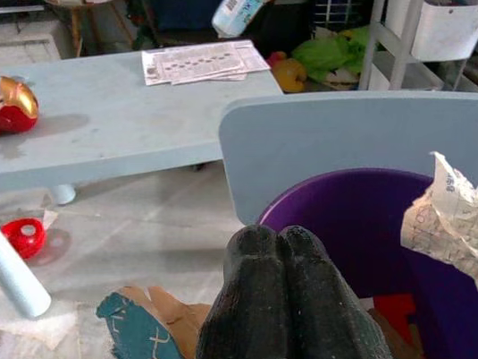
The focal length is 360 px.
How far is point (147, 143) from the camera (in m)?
0.684
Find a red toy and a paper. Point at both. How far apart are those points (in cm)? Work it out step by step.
Red toy: at (24, 233), depth ≈ 110.3 cm
Paper: at (213, 62), depth ≈ 92.9 cm
Difference across the image ≈ 74.1 cm
Depth difference = 110.3 - 92.9 = 17.4 cm
Straight-line distance = sqrt(difference across the image^2 + depth difference^2) = sqrt(74.1^2 + 17.4^2) = 76.1 cm
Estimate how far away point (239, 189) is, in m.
0.504
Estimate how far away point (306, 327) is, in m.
0.060
